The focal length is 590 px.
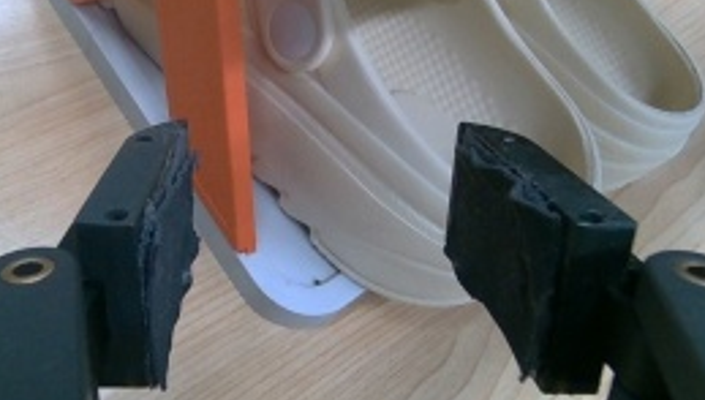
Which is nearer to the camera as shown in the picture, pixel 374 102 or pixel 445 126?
pixel 374 102

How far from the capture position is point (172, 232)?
0.085m

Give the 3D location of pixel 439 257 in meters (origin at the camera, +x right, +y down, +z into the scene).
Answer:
(0.024, 0.016, 0.174)

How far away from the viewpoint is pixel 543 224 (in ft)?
0.269

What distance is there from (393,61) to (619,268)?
14.5cm

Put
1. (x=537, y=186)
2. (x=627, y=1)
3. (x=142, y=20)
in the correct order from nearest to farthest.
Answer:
(x=537, y=186)
(x=142, y=20)
(x=627, y=1)

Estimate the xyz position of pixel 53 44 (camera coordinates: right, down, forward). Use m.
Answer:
(-0.108, -0.056, 0.197)

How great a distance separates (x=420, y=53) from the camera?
215 millimetres

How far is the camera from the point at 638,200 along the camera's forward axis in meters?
0.312

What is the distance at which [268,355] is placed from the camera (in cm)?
18.2

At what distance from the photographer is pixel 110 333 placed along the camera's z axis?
75 millimetres

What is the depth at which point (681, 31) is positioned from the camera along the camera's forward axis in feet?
1.436

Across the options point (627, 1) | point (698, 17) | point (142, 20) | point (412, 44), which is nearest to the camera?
point (142, 20)

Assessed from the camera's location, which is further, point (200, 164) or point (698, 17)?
point (698, 17)

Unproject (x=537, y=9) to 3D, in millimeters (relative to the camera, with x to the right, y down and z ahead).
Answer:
(66, -70, 222)

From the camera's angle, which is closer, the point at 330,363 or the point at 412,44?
the point at 330,363

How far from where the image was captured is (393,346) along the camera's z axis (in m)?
0.205

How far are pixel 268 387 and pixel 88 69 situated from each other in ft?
0.412

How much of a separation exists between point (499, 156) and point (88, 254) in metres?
0.063

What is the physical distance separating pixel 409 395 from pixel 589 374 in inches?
4.77

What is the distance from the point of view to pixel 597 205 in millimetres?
82

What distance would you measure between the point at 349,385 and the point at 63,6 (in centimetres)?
16.4

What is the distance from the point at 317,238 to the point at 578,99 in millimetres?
107
